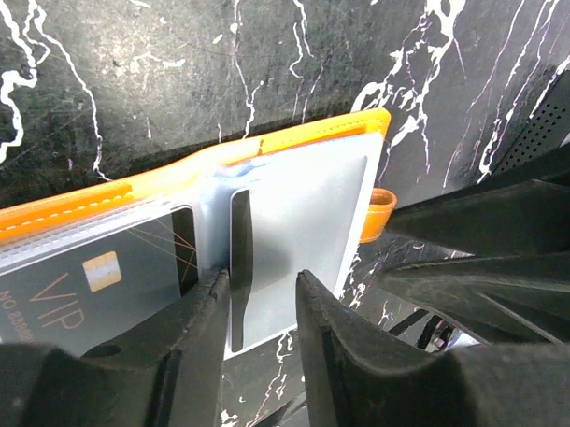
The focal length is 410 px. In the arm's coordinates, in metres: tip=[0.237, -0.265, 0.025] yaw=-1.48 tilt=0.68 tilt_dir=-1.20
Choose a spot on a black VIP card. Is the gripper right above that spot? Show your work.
Black VIP card: pixel (71, 299)
Spot straight below the gripper: (260, 276)
Offset right in the image ≈ -0.060 m
Offset up in the image ≈ 0.029 m (measured in the arm's xy plane; from this camera angle, the point appears below the landing spot)
Image right, in the arm's axes = (cos(yaw), sin(yaw)) = (cos(-1.48), sin(-1.48)) = (0.091, -0.996)
Image up, in the arm's axes = (-sin(yaw), cos(yaw)) = (0.996, 0.091)
Move = offset right * image right + offset up * image up = -0.060 * (0.091, -0.996) + 0.029 * (0.996, 0.091) = (0.023, 0.062) m
New position = tip + move = (0.237, -0.265) + (0.023, 0.062) = (0.260, -0.203) m
Length of the move = sqrt(0.023^2 + 0.062^2) = 0.066 m
Lined up (within 0.02 m)? 0.066 >= 0.02, so no
